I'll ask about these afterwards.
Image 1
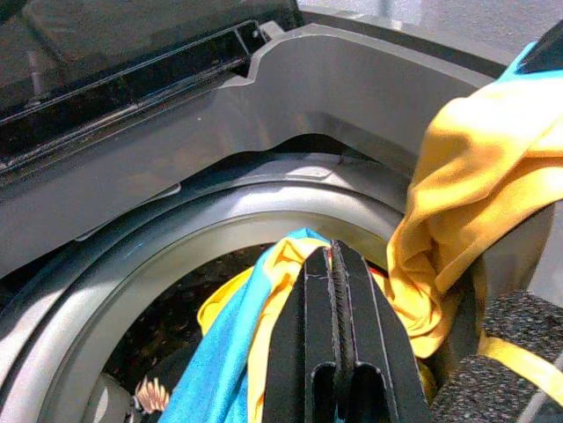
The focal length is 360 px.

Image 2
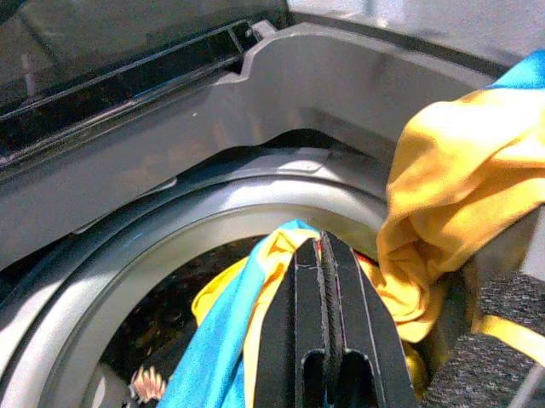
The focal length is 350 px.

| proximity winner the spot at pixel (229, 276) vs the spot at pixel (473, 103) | The spot at pixel (473, 103). |
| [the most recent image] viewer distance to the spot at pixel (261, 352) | 7.0 cm. |
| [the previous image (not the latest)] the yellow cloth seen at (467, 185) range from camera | 16.7 cm. |
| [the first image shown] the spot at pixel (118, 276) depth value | 35.6 cm. |
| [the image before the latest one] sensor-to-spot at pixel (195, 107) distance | 28.3 cm. |
